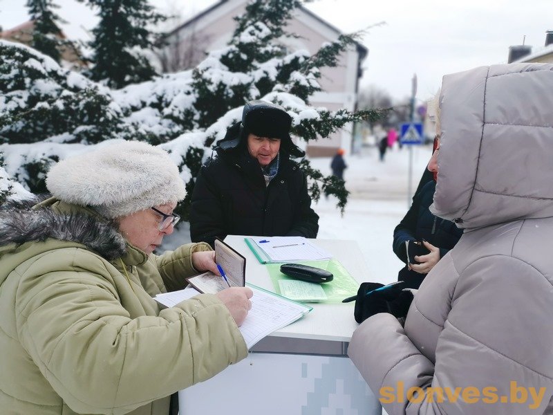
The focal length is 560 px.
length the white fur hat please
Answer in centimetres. 26.0
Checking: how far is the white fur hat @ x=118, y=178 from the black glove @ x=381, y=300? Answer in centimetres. 56.3
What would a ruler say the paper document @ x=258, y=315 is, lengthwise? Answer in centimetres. 31.4
